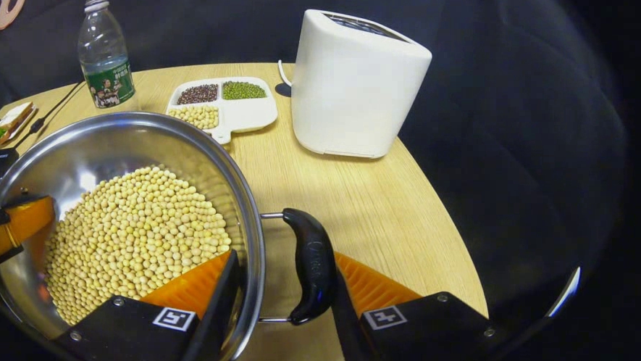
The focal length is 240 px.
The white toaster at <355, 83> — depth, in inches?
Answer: That's 8.2 inches.
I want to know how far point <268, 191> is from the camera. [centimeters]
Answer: The depth is 22.7 centimeters.
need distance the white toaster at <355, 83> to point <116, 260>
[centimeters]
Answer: approx 27.3 centimeters
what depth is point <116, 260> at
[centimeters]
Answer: It's roughly 12.3 centimeters from the lens.
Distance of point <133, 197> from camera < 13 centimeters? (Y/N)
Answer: N
